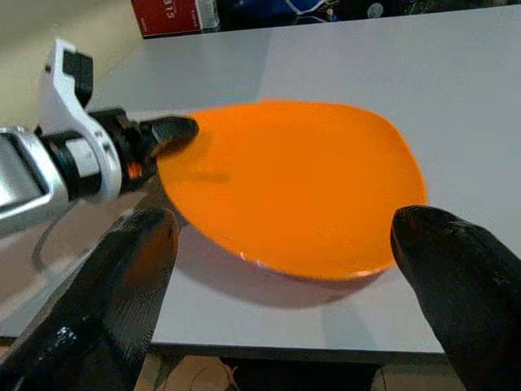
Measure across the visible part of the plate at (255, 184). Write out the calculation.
Physical size ≈ 20.2 cm
Edge pixels: (159, 176), (426, 200)
Size in the image = √((426 - 159)² + (200 - 176)²) = 268 px
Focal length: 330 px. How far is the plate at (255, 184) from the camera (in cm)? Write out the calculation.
Distance from the camera = focal length × physical size / size in the image = 330 × 20.2 / 268 = 24.9 cm
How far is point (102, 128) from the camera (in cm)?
22.7
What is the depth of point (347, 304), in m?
0.202
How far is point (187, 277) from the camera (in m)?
0.231
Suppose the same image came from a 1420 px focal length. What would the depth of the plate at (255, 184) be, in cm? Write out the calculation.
Distance from the camera = focal length × physical size / size in the image = 1420 × 20.2 / 268 = 107.0 cm
